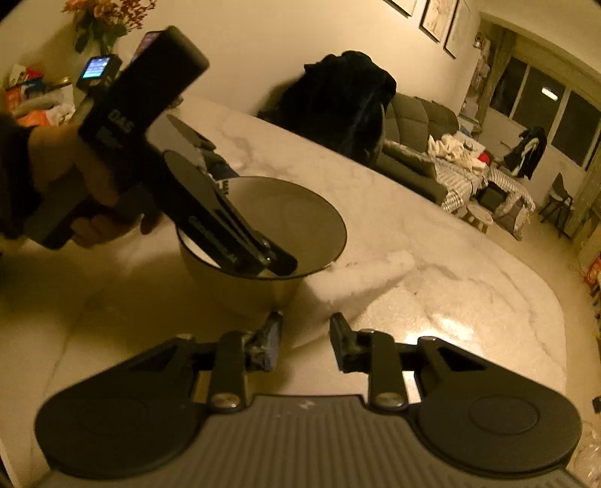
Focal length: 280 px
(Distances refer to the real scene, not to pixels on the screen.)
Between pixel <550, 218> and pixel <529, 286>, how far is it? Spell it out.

One hundred sixty-nine inches.

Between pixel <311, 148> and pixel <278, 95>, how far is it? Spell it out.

Thirty-six inches.

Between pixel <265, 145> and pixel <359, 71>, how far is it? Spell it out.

Thirty inches.

